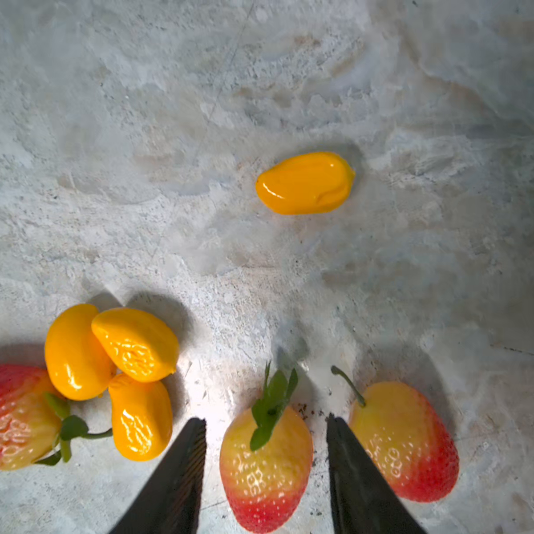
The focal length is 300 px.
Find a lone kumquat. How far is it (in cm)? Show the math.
Pixel: (305, 184)
Endpoints: (255, 187), (354, 180)
Size in pixels = √((354 - 255)² + (187 - 180)²) = 99 px
True size ≈ 3.9 cm
Depth = focal length · true size / size in pixels = 300 · 3.9 / 99 = 11.8 cm
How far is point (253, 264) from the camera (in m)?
0.142
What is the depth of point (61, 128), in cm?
13.9
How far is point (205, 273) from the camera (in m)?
0.143
